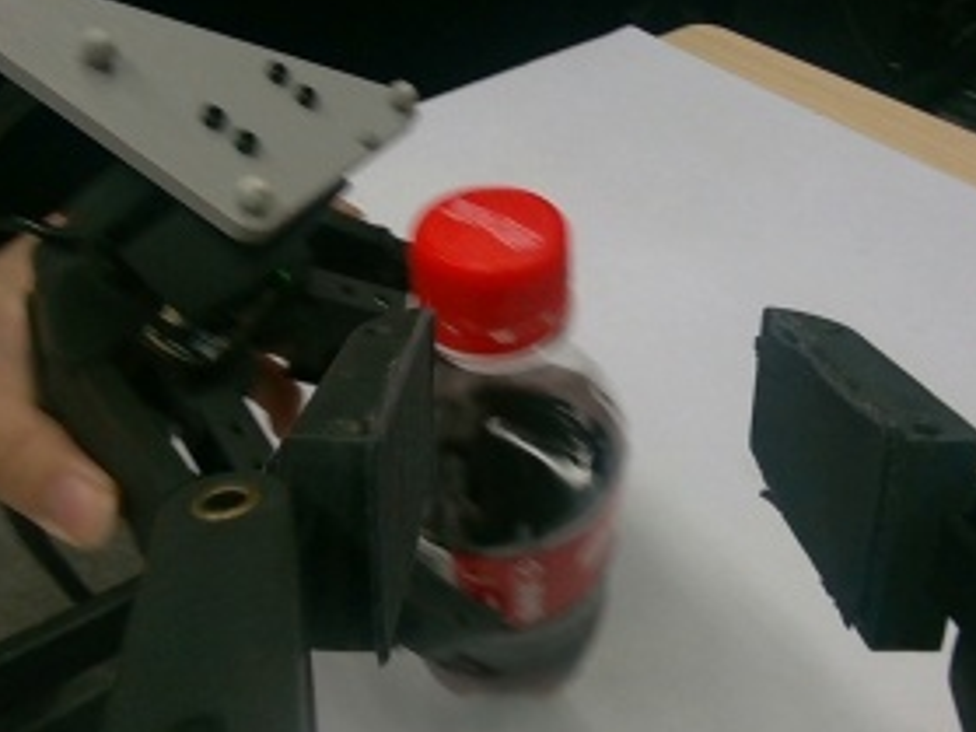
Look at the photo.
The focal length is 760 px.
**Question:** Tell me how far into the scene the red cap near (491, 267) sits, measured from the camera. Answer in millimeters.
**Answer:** 138 mm or so.

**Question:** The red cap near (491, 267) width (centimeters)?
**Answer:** It measures about 3 cm.

